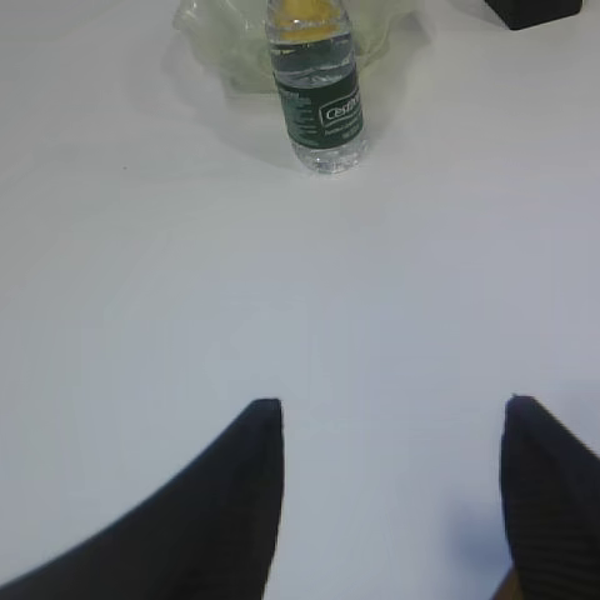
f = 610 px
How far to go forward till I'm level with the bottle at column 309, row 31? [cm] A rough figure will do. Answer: 33 cm or so.
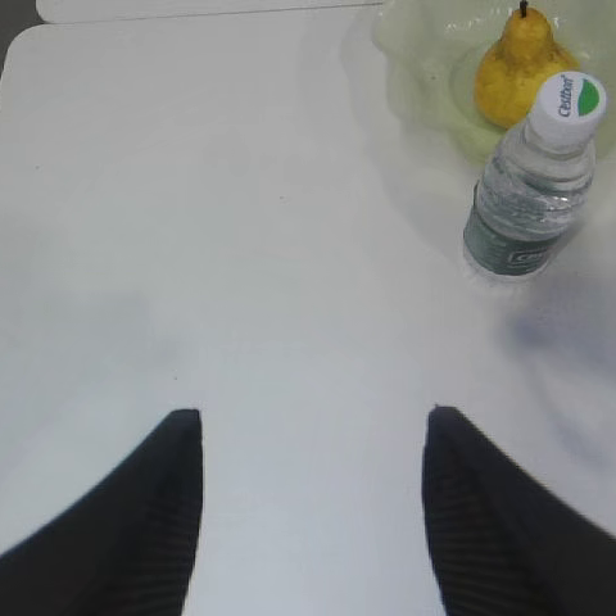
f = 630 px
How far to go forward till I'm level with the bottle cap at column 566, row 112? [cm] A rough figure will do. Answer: 20 cm or so.
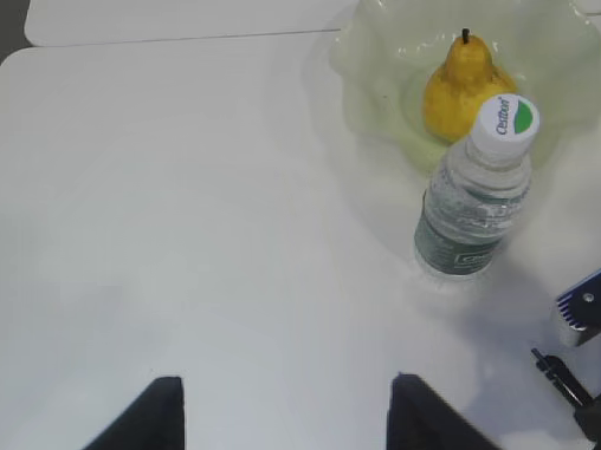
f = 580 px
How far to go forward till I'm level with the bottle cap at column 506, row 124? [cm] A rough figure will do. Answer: 21 cm or so.
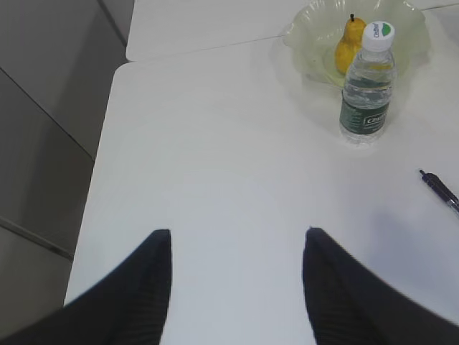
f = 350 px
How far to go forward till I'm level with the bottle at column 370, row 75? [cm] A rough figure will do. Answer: 32 cm or so.
